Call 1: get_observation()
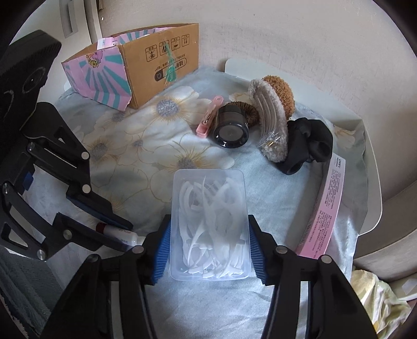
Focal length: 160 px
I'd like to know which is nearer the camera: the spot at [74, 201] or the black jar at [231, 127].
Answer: the spot at [74, 201]
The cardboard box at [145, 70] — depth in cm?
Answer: 16 centimeters
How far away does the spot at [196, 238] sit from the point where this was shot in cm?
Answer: 10 centimeters
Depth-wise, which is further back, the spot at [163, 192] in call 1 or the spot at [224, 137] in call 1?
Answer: the spot at [224, 137] in call 1
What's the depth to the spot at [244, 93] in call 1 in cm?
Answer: 22 centimeters
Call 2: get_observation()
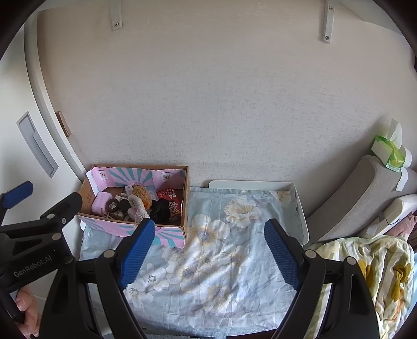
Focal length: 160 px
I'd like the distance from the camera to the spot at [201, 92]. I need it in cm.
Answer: 28 centimeters
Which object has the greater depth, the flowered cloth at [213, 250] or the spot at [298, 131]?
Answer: the flowered cloth at [213, 250]
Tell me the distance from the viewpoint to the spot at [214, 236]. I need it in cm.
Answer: 42 centimeters
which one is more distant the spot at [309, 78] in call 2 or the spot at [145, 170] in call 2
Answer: the spot at [145, 170] in call 2
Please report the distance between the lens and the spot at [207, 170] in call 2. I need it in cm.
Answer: 45 centimeters
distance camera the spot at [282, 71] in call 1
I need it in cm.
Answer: 21 centimeters
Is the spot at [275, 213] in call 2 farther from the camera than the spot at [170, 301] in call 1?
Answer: yes
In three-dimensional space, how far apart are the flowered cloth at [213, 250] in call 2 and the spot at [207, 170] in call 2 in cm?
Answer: 22 centimeters
